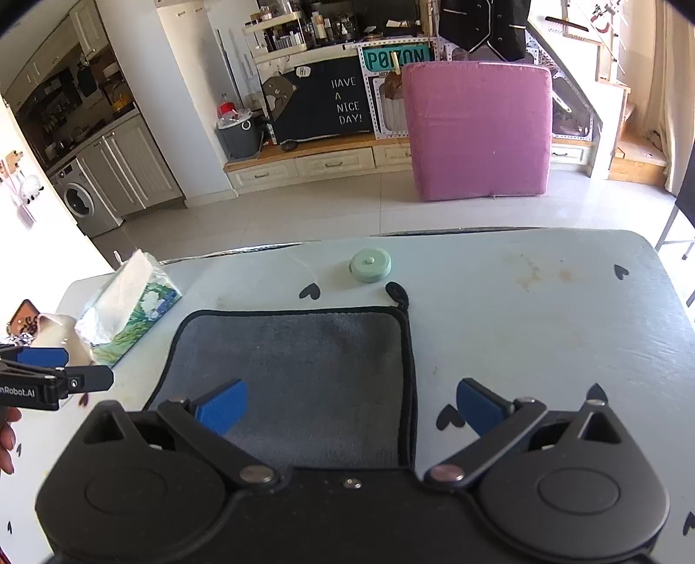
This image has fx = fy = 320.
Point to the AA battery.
AA battery not visible.
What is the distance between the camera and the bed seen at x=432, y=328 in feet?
No bed in this image.
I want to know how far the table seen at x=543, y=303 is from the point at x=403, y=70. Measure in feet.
4.6
